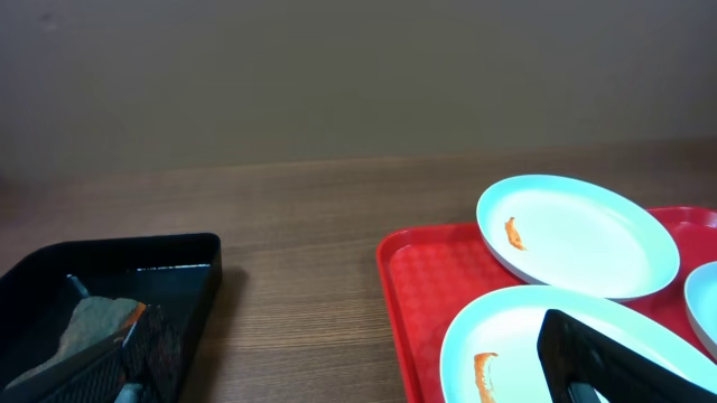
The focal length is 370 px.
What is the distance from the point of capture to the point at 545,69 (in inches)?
22.57

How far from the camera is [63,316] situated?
32.8 centimetres

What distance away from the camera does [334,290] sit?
348 millimetres

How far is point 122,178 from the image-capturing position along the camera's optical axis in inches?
22.86

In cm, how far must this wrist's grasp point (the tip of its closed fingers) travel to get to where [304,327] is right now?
23.1

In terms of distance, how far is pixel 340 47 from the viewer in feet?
1.742

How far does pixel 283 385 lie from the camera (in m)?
0.264

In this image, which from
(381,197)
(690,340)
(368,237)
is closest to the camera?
(690,340)

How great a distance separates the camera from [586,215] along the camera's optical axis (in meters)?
0.411

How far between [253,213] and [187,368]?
0.768 ft

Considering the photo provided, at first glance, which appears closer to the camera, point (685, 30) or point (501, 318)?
point (501, 318)

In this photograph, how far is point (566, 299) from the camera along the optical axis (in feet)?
0.985

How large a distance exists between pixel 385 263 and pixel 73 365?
31.6cm

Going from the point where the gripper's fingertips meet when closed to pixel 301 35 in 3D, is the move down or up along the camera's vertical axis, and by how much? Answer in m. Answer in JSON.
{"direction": "up", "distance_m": 0.274}

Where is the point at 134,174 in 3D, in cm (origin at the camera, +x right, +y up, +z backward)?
(-37.0, 4.7, -59.6)

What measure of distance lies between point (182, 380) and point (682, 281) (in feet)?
1.452

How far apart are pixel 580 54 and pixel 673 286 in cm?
39.1

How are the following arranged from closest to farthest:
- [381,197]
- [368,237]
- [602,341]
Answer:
[602,341]
[368,237]
[381,197]

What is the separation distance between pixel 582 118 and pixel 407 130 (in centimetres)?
30.6

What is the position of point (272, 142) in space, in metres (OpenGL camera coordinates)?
(-0.142, 0.099, -0.598)

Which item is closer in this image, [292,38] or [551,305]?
[551,305]

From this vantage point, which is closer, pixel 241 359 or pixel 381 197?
pixel 241 359

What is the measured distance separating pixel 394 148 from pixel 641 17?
0.419 m

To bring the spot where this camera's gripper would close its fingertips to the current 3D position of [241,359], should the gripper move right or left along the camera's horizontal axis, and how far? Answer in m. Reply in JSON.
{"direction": "left", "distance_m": 0.091}

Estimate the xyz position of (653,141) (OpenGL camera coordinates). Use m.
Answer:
(0.525, 0.109, -0.642)

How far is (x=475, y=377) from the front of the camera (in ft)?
0.852

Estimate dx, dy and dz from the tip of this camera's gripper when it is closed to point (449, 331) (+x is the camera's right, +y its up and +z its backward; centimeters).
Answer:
(6.9, -6.3, -17.6)
